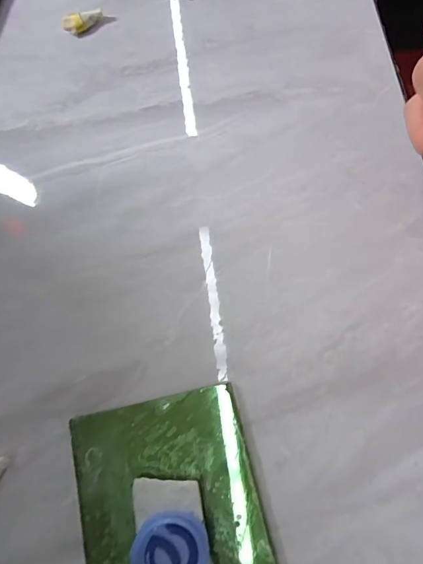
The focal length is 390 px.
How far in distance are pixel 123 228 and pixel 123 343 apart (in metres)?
0.051

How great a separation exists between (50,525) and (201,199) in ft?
0.459

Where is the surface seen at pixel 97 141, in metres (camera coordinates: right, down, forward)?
(-0.055, -0.071, 0.197)

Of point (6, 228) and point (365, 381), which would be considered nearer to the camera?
point (365, 381)

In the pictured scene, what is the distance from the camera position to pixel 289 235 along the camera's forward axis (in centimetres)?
17.4

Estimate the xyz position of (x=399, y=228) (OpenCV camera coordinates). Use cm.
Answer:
(8.6, -2.5, 16.4)

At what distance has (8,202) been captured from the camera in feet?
0.661

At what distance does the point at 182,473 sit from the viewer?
0.553 ft

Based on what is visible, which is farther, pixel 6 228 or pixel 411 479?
pixel 6 228

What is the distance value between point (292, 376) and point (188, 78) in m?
0.153

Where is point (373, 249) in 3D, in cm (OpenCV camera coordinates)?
(7.4, -1.5, 16.6)

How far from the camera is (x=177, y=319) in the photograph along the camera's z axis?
181 millimetres

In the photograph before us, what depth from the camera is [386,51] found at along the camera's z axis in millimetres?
173

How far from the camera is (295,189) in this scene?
176 millimetres

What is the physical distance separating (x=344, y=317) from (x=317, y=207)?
5.1 cm

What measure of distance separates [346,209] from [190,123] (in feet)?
0.289

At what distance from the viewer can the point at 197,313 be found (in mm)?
180

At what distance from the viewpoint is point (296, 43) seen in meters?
0.182

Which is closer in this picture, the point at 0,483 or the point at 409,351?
the point at 409,351

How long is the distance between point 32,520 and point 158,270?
0.104 meters

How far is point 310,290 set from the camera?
0.171 meters
